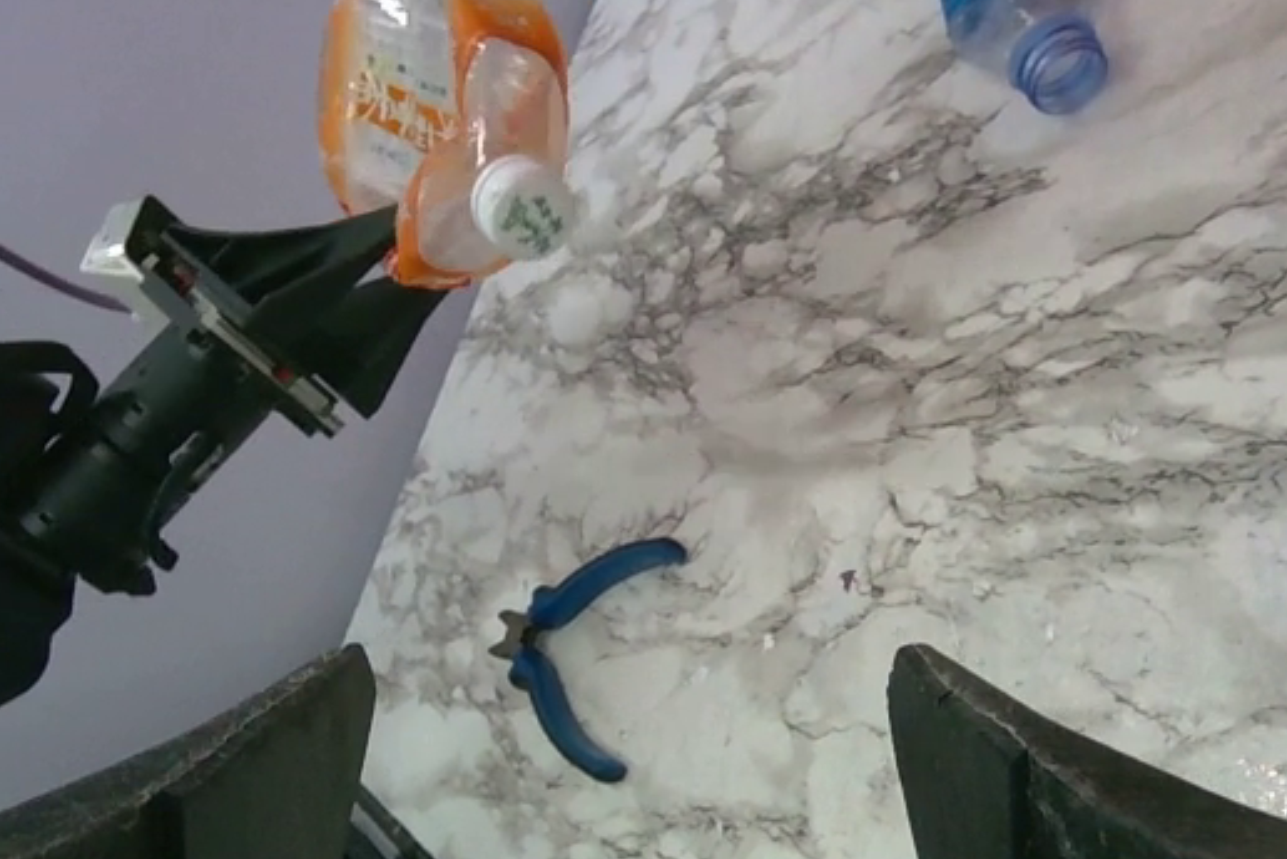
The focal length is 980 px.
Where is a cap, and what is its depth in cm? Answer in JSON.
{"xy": [521, 202], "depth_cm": 30.3}
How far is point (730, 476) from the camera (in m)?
0.466
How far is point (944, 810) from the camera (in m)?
0.119
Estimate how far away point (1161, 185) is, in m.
0.333
